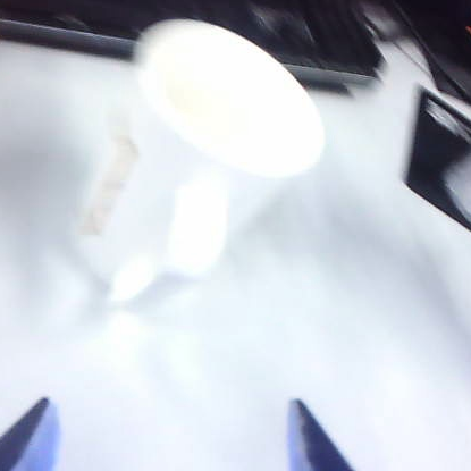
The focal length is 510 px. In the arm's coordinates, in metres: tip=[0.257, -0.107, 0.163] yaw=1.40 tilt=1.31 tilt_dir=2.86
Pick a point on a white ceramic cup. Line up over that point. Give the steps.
White ceramic cup: at (201, 182)
Spot straight below the gripper: below the picture
Offset right in the picture ≈ 0.016 m
Offset up in the picture ≈ 0.100 m
Picture right, in the arm's axes = (cos(yaw), sin(yaw)) = (cos(1.40), sin(1.40)) = (0.170, 0.985)
Picture up, in the arm's axes = (-sin(yaw), cos(yaw)) = (-0.985, 0.170)
Move = offset right · picture right + offset up · picture up = 0.016 · (0.170, 0.985) + 0.100 · (-0.985, 0.170) = (-0.096, 0.033) m
Target = tip + move = (0.257, -0.107) + (-0.096, 0.033) = (0.161, -0.074) m
Length of the move = √((-0.096)² + 0.033²) = 0.102 m
Lined up already (within 0.02 m)? 0.102 ≥ 0.02, so no
